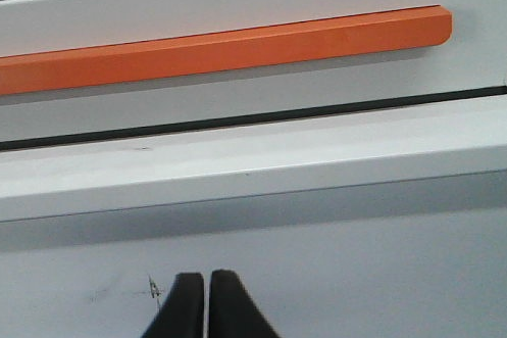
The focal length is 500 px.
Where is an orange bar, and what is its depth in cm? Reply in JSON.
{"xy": [164, 55], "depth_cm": 34.6}
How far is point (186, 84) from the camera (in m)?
0.368
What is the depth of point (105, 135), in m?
0.398
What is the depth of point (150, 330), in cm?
9.0
